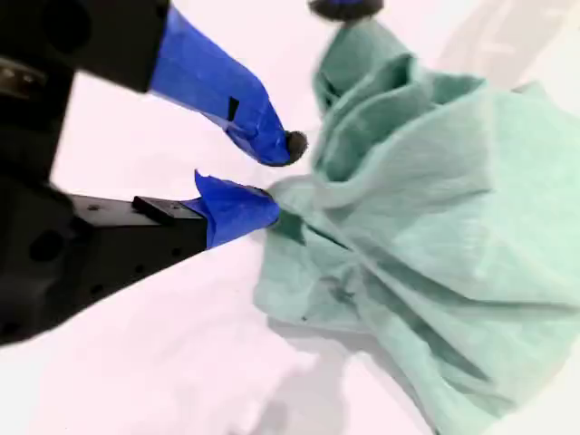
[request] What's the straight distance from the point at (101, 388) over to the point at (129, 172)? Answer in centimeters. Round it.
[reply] 17
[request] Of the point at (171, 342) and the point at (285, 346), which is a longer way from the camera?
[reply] point at (171, 342)
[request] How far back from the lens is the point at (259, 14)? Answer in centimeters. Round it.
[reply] 32
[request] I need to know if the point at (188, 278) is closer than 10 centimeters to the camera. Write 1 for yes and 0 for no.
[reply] 0
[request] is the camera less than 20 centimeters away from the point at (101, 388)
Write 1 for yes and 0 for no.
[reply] 0
